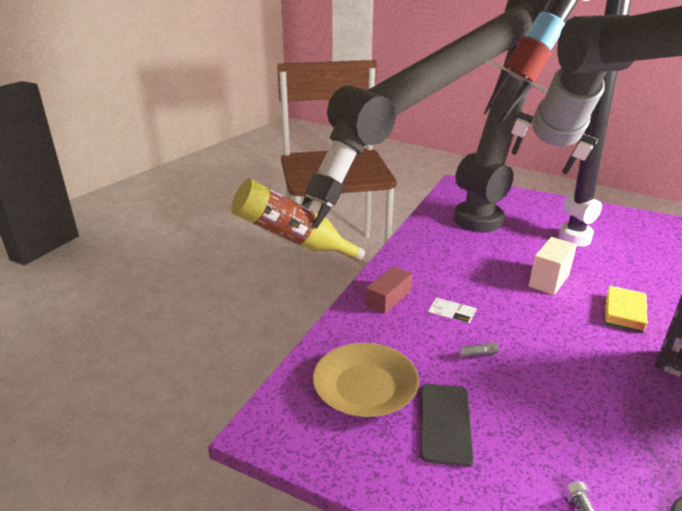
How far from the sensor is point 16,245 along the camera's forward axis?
248.9 cm

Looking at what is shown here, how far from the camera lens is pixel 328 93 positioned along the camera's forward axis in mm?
2384

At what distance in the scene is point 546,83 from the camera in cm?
326.4

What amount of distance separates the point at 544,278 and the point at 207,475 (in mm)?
1071

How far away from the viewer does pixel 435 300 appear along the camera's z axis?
116.5 cm

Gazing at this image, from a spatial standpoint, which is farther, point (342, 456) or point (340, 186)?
point (340, 186)

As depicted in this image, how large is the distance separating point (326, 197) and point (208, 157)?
2.817 m

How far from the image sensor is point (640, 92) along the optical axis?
300.9cm

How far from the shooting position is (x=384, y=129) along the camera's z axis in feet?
3.683

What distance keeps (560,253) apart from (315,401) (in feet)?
2.030

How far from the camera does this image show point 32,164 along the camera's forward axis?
2.465 metres

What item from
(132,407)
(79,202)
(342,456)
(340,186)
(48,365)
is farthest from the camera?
(79,202)

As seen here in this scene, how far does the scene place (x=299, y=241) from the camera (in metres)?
1.119

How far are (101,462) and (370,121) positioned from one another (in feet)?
4.136

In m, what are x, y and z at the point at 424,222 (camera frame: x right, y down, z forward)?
(0.220, -0.087, 1.469)

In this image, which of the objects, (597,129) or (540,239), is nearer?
(597,129)

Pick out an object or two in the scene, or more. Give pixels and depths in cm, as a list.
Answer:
- battery [478, 350]: 100.2 cm
- sponge [626, 309]: 109.3 cm

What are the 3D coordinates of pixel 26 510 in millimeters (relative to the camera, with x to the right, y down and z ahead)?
(-840, 681, 1483)
